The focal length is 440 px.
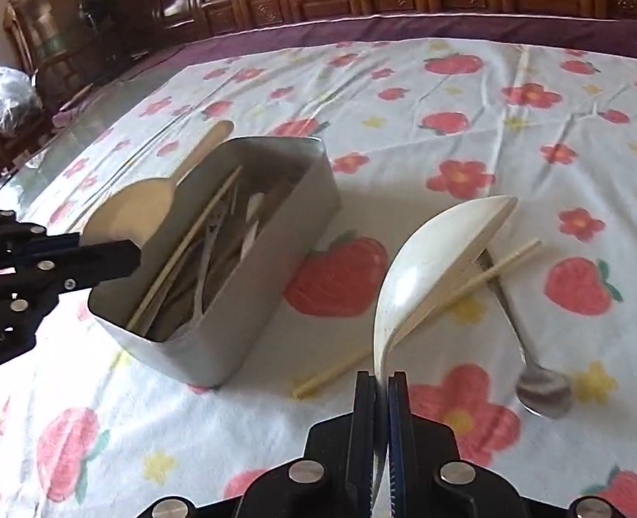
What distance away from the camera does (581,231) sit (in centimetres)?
27.7

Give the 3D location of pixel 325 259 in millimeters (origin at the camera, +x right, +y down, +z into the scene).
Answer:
(6, 0, 329)

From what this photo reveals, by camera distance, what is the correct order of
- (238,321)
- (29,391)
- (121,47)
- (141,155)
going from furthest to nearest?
(121,47) → (141,155) → (29,391) → (238,321)

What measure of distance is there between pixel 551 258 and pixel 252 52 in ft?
3.785

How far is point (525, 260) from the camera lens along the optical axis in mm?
274

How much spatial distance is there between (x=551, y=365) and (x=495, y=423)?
49mm

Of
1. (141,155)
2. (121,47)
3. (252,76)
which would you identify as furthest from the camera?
(121,47)

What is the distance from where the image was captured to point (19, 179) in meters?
0.762

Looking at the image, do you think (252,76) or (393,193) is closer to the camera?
(393,193)

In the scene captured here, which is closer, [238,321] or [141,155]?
[238,321]

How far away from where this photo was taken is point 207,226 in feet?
1.232

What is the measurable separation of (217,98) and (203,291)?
42.7 centimetres

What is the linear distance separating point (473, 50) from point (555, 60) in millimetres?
121

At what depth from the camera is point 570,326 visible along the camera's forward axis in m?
0.230

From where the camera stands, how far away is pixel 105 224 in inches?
7.61

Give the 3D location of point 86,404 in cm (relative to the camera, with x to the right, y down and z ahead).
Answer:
(-18.7, 11.0, 29.5)

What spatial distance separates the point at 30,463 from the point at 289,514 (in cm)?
32.9

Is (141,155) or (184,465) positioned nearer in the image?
(184,465)

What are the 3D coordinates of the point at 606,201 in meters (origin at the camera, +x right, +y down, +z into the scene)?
(0.226, -0.049, 0.290)

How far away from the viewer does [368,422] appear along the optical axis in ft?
0.320

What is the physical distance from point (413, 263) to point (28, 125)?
203.9 centimetres

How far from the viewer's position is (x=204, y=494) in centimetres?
22.3

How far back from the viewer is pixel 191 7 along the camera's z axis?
1535mm
